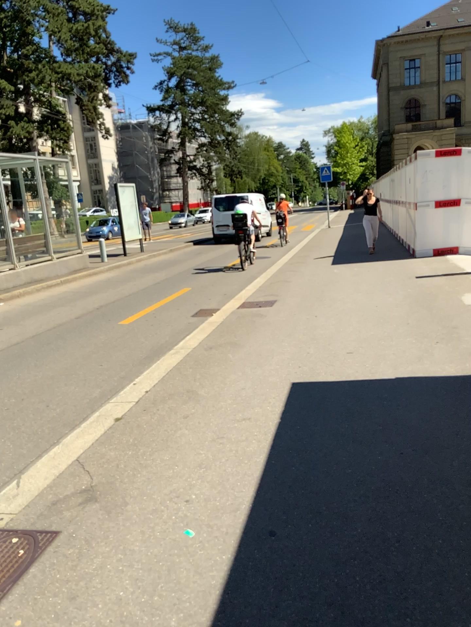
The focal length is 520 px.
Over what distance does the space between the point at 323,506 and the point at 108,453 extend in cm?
142

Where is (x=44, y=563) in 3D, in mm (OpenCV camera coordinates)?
(-814, 1067, 2195)

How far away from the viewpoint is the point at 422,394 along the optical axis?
3.65 meters

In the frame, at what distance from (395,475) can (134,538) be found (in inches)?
51.6

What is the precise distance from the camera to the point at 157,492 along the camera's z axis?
2680mm

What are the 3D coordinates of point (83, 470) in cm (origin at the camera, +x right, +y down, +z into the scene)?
(-89, 92, 300)

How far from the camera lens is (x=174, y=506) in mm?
2535

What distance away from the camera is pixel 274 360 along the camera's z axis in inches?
186

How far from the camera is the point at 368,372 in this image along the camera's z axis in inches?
166

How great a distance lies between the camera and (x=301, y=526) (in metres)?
2.29

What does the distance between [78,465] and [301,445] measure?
4.34 feet

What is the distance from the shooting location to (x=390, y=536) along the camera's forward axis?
2.17 meters

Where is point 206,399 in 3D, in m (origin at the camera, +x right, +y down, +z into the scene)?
(-0.23, 0.66, 3.91)

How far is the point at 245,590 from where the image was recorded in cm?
194

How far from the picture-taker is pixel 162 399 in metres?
3.98

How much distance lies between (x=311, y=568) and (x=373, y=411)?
155 centimetres

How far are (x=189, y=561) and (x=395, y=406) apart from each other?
6.14 ft
